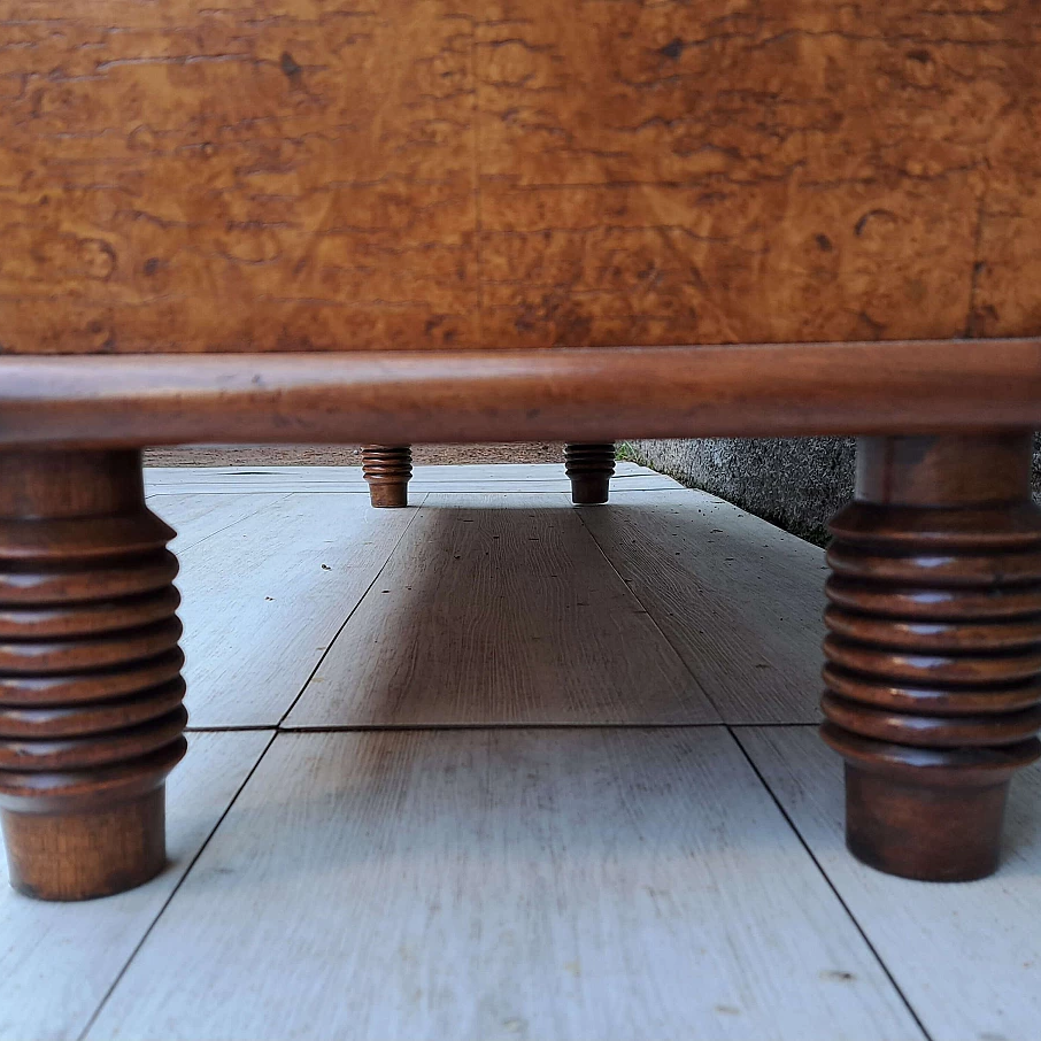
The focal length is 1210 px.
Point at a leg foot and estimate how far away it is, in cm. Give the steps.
Location: (69, 668)
Edge pixels: (52, 456), (86, 897)
Size in the image = sqrt((86 - 52)^2 + (897 - 456)^2) = 442 px
Physical size ≈ 16.3 cm
Depth = focal length * physical size / size in the image = 1210 * 16.3 / 442 = 44.6 cm
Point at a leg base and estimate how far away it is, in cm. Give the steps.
Location: (86, 849)
Edge pixels: (7, 861), (163, 835)
Size in the image = sqrt((163 - 7)^2 + (861 - 835)^2) = 158 px
Physical size ≈ 6.1 cm
Depth = focal length * physical size / size in the image = 1210 * 6.1 / 158 = 46.7 cm
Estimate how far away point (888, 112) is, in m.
0.421
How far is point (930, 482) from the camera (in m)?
0.453
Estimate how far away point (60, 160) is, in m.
0.419
